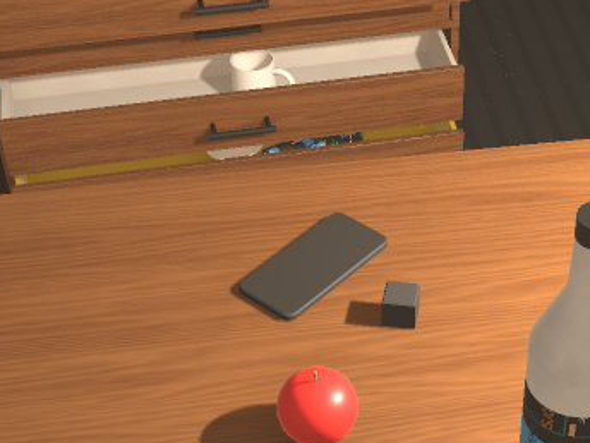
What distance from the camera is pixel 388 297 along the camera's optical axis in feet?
4.064

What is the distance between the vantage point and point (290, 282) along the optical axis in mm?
1293

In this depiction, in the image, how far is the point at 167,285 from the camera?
130.9 centimetres

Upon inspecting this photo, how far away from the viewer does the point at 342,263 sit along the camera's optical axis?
1309 millimetres

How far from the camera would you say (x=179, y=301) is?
50.88 inches

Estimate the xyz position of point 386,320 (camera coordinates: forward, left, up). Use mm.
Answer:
(1247, -81, -88)

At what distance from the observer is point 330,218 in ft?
4.461

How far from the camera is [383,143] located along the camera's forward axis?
2280mm

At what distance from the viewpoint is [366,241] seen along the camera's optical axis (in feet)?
4.370

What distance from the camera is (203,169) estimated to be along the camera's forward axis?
2257mm
